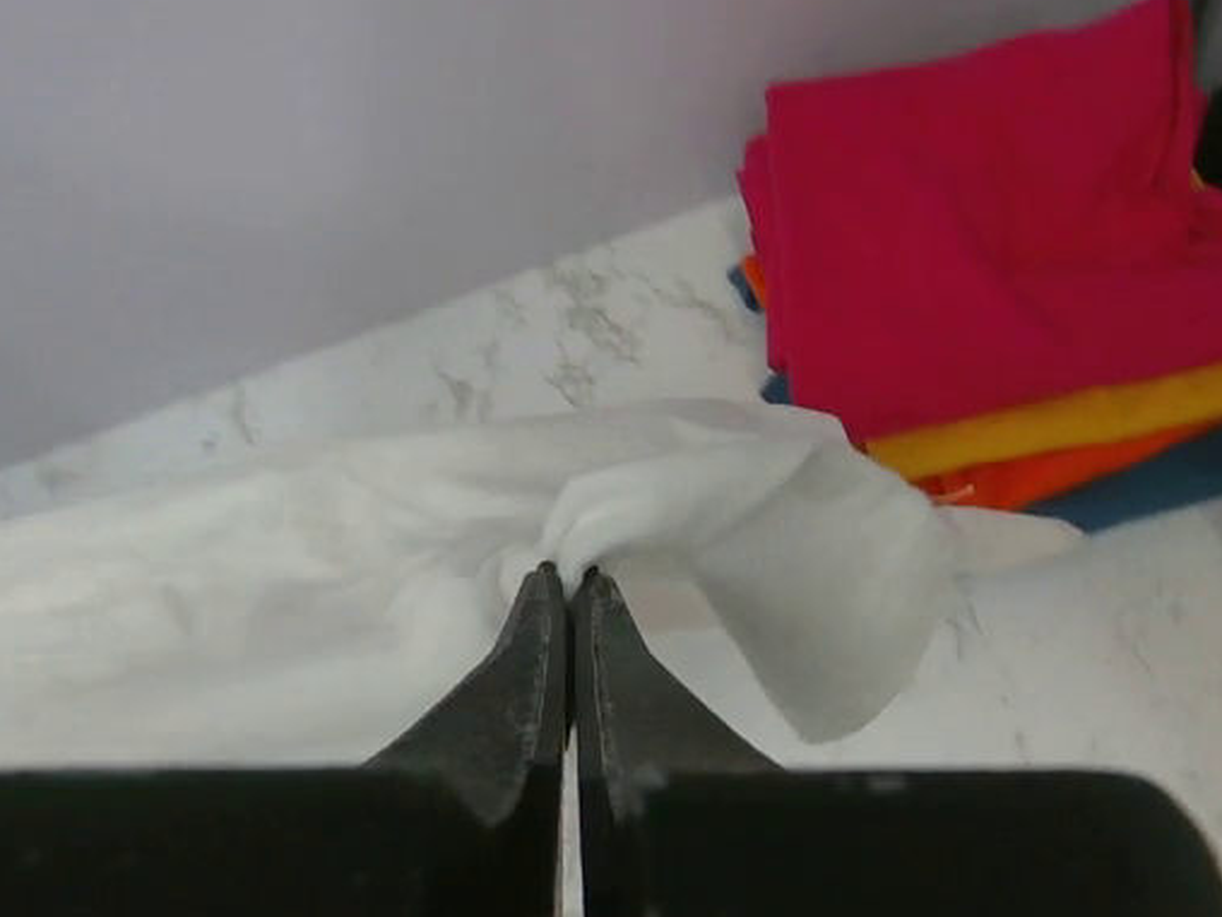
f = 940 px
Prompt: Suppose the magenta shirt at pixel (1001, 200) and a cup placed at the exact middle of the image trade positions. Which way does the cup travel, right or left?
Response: right

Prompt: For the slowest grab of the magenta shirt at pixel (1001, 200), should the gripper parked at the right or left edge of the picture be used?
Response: left

